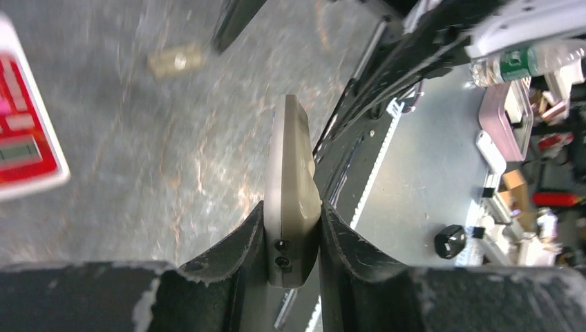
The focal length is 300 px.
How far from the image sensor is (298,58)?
1.359 ft

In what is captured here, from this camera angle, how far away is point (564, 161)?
351.8cm

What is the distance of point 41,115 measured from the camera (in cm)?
23.5

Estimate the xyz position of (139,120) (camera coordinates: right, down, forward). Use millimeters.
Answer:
(-155, -46, 291)

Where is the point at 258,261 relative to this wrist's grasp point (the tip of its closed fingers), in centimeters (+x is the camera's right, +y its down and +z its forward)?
(-1.0, 1.0, -5.8)

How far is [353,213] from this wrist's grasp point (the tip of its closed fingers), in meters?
0.331

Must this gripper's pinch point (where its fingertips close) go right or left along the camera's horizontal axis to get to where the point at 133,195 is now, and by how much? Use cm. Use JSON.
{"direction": "left", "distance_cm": 15.6}

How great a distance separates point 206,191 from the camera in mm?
330

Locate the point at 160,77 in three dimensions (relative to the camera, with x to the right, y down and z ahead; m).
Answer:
(-0.140, -0.091, 0.304)

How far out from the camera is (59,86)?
25.4cm

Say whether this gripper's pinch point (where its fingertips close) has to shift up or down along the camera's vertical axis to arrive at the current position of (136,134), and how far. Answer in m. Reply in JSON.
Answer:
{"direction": "up", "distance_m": 0.050}

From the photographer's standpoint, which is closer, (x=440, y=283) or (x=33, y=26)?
(x=440, y=283)

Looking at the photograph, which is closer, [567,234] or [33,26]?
[33,26]

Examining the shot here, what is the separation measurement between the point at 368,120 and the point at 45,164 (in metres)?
0.416

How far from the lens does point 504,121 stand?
71.9 cm

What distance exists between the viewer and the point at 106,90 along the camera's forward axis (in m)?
0.275

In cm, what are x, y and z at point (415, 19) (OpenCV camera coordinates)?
(7.3, -9.1, 18.3)

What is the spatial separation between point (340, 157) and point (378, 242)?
165 mm

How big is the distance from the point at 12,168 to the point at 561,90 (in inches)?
61.97

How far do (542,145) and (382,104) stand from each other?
430.5 cm

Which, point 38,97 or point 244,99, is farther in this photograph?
point 244,99

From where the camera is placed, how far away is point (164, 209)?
30.3 cm

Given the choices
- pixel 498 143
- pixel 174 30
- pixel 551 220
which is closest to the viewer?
pixel 174 30

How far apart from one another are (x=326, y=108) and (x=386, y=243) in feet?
0.836

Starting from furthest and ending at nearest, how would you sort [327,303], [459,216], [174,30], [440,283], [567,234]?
1. [567,234]
2. [459,216]
3. [174,30]
4. [327,303]
5. [440,283]

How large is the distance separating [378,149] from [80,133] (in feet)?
1.345

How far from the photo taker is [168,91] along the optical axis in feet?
1.011
